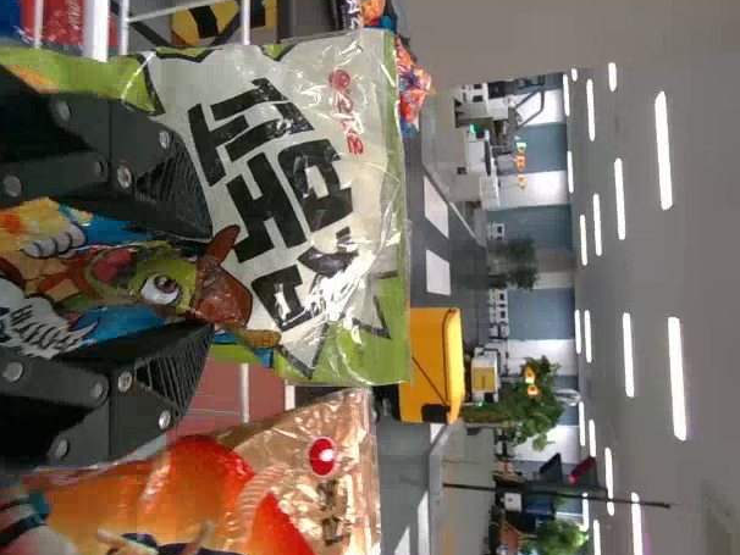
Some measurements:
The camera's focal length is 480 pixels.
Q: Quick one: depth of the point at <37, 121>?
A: 103 millimeters
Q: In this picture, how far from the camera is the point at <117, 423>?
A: 115 millimeters
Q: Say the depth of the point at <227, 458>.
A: 190 millimeters
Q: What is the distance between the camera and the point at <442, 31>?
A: 1725 millimeters
